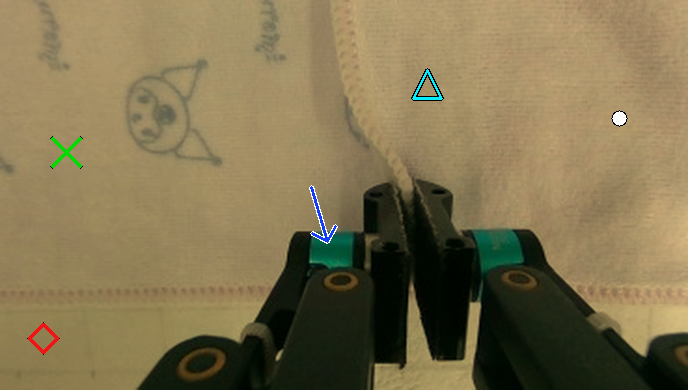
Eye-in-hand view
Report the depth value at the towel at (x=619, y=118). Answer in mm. About 106 millimetres.
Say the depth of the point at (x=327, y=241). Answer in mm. About 87 millimetres.
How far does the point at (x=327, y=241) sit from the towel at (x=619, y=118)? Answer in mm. About 86 millimetres.
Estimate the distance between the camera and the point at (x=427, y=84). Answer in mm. About 110 millimetres.
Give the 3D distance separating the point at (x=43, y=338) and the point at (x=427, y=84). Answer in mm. About 137 millimetres.
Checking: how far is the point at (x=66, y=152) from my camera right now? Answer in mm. About 121 millimetres.
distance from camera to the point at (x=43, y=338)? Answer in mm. About 126 millimetres.
